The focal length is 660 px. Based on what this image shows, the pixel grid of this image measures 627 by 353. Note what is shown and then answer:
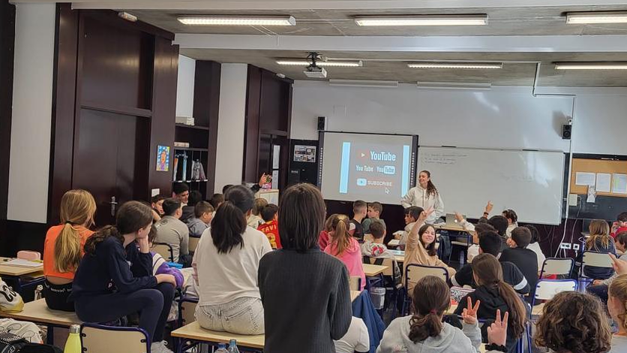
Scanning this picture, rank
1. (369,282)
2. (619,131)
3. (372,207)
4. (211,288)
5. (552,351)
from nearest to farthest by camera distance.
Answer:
(552,351)
(211,288)
(369,282)
(372,207)
(619,131)

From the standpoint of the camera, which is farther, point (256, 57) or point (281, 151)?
point (281, 151)

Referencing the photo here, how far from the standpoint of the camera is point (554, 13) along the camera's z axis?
6.89m

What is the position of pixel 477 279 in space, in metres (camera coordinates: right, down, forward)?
(1.08, 0.68, 4.29)

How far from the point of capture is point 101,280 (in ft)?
13.3

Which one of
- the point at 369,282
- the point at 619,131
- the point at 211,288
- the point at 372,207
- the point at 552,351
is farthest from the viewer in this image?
the point at 619,131

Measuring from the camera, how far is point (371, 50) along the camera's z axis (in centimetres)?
876

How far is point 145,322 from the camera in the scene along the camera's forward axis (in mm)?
4216

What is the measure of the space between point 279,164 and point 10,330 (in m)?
10.1

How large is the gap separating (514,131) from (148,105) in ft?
23.1

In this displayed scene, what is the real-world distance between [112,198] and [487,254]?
17.6 feet

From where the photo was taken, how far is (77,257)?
174 inches

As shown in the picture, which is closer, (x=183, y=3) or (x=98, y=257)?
(x=98, y=257)

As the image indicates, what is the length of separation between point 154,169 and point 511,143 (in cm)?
691

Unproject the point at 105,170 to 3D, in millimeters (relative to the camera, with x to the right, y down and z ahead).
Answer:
(-2560, -68, 8091)

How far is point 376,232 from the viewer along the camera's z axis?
7.21m

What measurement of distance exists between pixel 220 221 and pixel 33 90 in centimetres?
426

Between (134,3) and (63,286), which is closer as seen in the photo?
(63,286)

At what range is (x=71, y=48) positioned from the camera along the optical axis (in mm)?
7239

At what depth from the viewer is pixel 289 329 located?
284 centimetres

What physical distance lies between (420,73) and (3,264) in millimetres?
7902

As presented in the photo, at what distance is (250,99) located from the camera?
11.5 metres

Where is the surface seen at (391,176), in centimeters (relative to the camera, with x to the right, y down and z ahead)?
(155, -1, 1301)
